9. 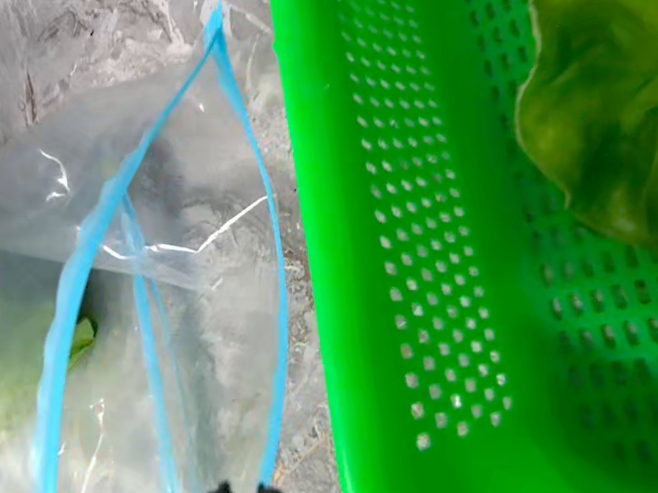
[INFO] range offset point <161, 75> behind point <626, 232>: 152 millimetres
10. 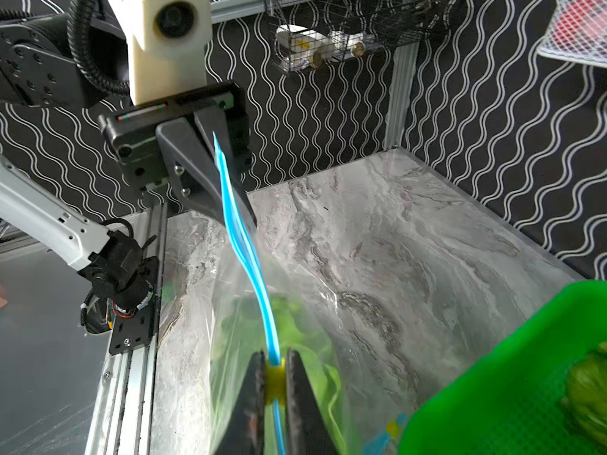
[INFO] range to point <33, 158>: 524 millimetres
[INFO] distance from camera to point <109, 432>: 344 millimetres
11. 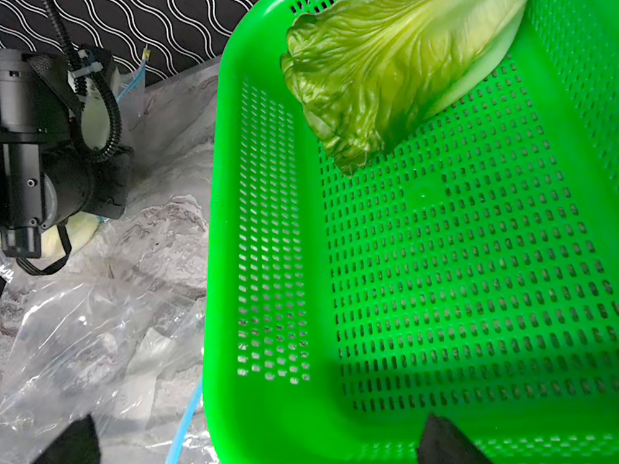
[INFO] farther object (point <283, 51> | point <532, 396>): point <283, 51>
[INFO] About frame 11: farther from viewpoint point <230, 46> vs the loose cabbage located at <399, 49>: point <230, 46>
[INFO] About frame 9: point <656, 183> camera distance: 149 millimetres
